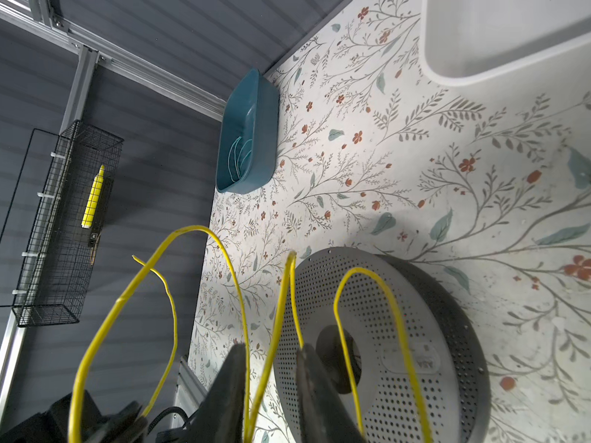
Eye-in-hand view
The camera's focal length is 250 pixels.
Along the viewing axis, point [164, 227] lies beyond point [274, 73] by 0.12 m.
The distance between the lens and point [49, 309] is 0.50 m.
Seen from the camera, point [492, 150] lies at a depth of 0.24 m.
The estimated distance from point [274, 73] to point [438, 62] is 0.43 m.
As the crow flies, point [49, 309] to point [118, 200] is 0.27 m.
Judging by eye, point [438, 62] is 0.23 m from the camera.
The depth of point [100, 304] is 0.59 m.
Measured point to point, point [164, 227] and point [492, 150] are 0.72 m apart.
